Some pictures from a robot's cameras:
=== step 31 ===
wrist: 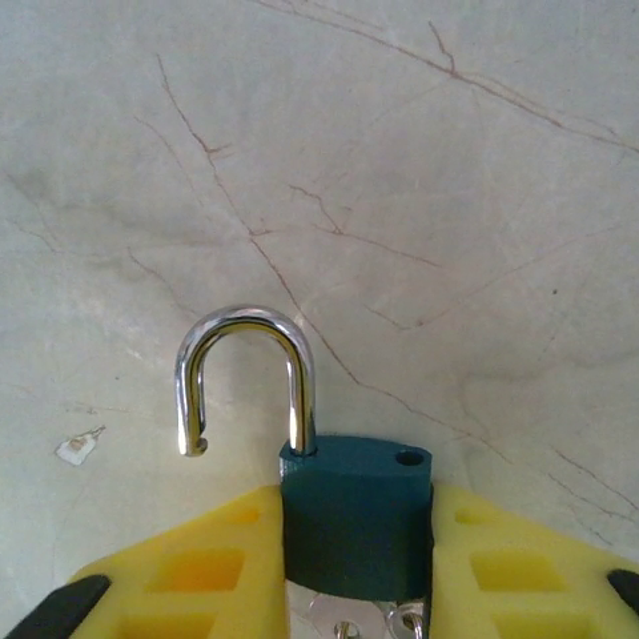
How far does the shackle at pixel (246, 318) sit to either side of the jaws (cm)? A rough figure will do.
Left 2 cm
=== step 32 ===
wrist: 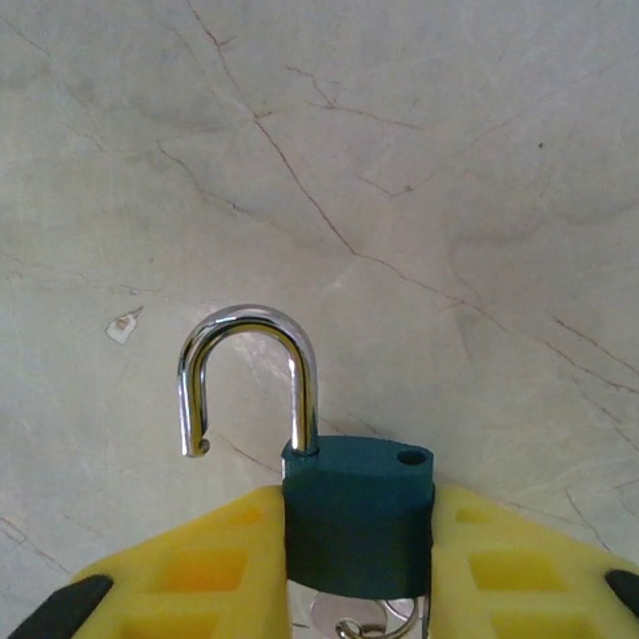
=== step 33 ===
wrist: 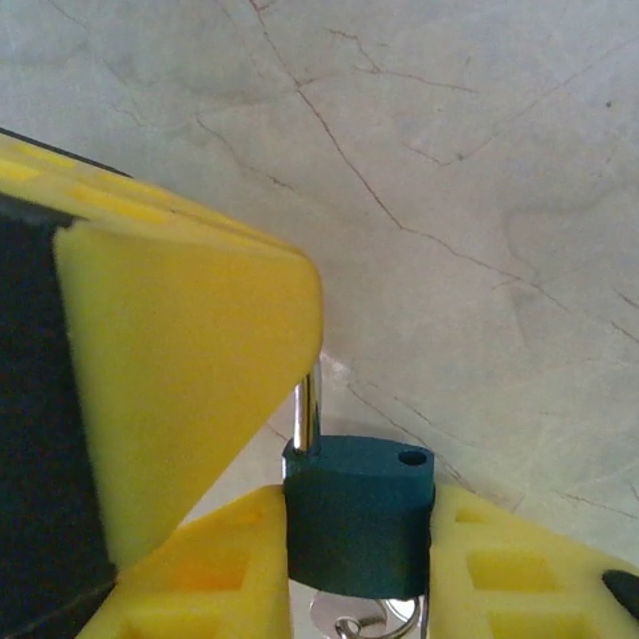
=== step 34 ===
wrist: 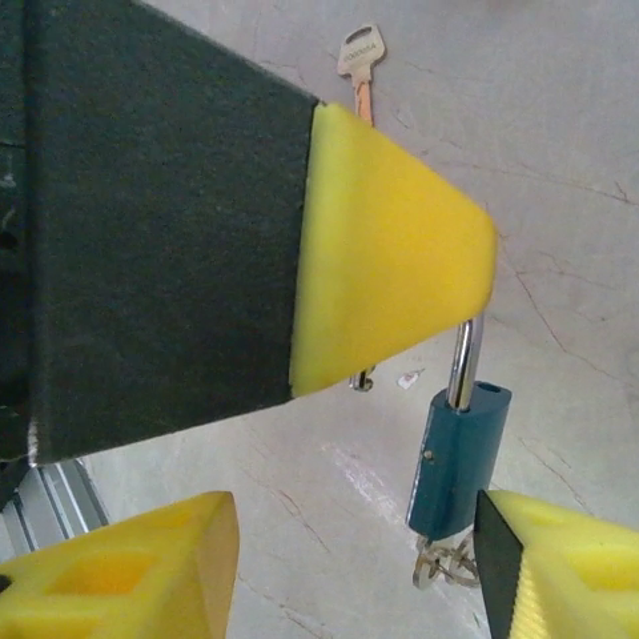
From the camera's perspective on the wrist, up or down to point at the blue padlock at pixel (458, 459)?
Up
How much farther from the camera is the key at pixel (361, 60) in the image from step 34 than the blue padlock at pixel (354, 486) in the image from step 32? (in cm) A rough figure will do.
15 cm
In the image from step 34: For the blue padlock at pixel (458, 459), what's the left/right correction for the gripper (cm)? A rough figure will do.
Right 2 cm
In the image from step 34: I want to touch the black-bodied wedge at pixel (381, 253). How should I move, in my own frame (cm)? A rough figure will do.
Right 0 cm, then up 5 cm, then back 1 cm
